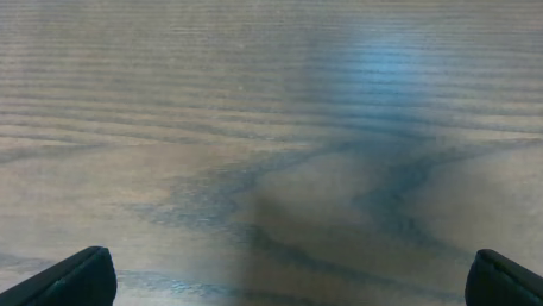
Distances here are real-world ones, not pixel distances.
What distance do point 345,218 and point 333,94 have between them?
72mm

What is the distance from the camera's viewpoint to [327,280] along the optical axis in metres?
0.19

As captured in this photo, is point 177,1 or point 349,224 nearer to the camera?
point 349,224

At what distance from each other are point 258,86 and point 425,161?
0.341 feet

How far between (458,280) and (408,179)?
53mm

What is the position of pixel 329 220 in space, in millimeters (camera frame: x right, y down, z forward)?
(30, 34, 199)

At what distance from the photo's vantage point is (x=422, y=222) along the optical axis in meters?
0.19

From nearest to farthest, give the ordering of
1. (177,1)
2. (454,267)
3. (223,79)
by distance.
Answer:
(454,267) < (223,79) < (177,1)

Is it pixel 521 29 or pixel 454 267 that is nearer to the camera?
pixel 454 267

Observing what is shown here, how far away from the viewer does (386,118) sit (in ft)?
0.70

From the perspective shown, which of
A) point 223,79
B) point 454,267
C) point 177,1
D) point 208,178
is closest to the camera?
point 454,267

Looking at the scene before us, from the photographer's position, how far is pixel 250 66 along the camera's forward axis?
0.23 meters

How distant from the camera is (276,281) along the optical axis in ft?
0.63

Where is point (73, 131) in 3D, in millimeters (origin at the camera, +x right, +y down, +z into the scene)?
(-117, -13, 231)

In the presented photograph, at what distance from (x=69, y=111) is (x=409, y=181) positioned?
202 mm

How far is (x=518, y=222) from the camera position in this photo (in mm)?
189

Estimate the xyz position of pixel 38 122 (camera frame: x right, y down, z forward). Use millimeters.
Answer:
(-140, -19, 236)

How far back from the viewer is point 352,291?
0.613ft

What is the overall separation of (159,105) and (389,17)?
0.501 ft

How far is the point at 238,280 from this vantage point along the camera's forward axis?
0.636ft

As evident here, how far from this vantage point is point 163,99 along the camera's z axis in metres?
0.23

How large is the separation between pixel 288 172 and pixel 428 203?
74 mm

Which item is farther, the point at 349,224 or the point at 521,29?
the point at 521,29
